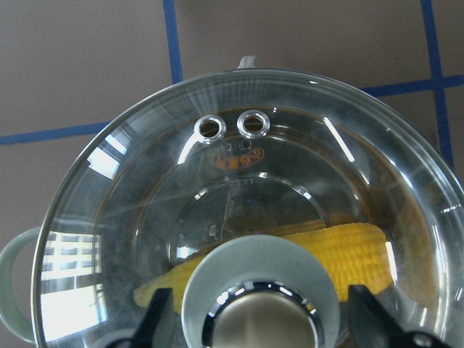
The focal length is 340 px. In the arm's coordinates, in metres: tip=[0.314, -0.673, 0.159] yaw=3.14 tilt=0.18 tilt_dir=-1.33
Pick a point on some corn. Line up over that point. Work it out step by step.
Corn: at (350, 250)
Spot straight below the gripper: (259, 297)
Error right in the image ≈ 0.062 m
Error up in the image ≈ 0.012 m
Image right, in the arm's axes = (cos(yaw), sin(yaw)) = (cos(3.14), sin(3.14)) = (-1.000, 0.002)
Image up, in the arm's axes = (-sin(yaw), cos(yaw)) = (-0.002, -1.000)
Move = error right · image right + error up · image up = 0.062 · (-1.000, 0.002) + 0.012 · (-0.002, -1.000) = (-0.062, -0.012) m
Target = tip + move = (0.314, -0.673) + (-0.062, -0.012) = (0.252, -0.685) m
Distance to move = √((-0.062)² + (-0.012)²) = 0.063 m
Lined up before the move (within 0.02 m)? 0.063 ≥ 0.02, so no
